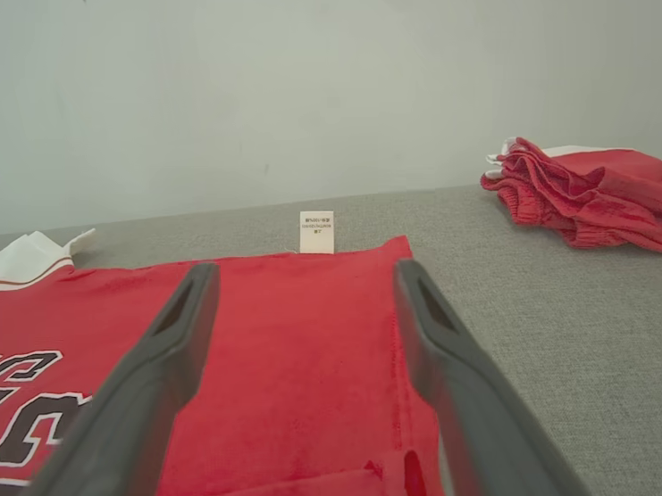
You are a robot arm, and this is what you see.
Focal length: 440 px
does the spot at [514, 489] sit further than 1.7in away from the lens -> yep
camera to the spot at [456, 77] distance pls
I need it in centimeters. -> 56.4cm
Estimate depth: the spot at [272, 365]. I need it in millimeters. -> 240mm
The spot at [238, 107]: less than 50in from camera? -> yep
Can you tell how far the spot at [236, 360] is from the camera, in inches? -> 9.6in
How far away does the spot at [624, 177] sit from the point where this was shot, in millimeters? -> 288mm
